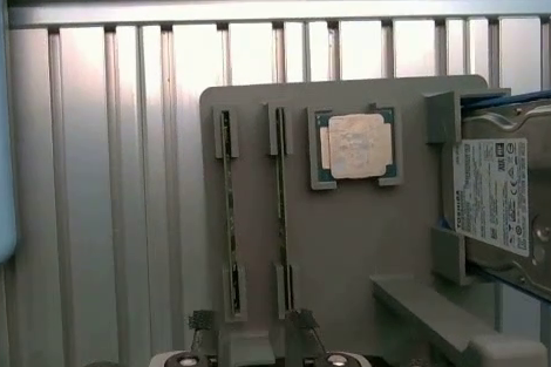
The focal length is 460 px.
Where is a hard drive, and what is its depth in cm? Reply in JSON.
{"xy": [524, 176], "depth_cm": 23.6}
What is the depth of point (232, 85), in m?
0.330
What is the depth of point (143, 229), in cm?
33.2
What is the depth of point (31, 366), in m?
0.332
